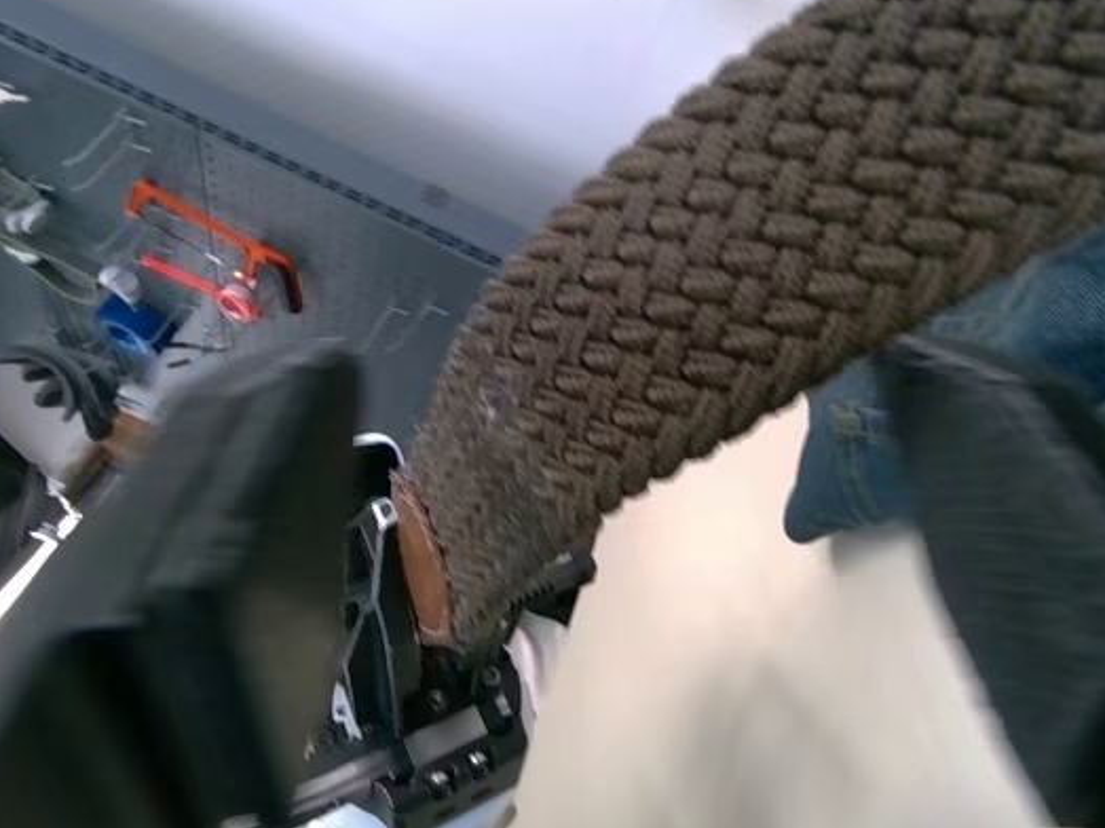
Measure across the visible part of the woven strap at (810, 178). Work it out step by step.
Real size ~ 2.9 cm
Opposite edges: (736, 60), (905, 327)
Size in pixels = sqrt((905 - 736)**2 + (327 - 60)**2) = 316 px
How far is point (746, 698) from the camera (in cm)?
36.4
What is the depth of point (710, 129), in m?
0.078
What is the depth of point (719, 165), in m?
0.078
